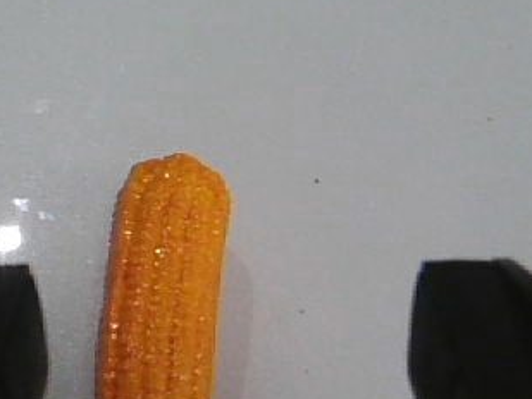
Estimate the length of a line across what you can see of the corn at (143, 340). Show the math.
Actual size ≈ 4.1 cm
Opposite edges: (100, 336), (216, 348)
Apparent size = √((216 - 100)² + (348 - 336)²) = 117 px
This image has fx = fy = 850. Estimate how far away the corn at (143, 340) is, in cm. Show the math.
Depth = focal length · actual size / apparent size = 850 · 4.1 / 117 = 29.8 cm
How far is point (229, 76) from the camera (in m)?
0.421
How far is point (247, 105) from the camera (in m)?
0.409
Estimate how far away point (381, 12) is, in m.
0.453
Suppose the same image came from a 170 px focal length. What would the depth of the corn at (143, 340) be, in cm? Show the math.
Depth = focal length · actual size / apparent size = 170 · 4.1 / 117 = 6.0 cm
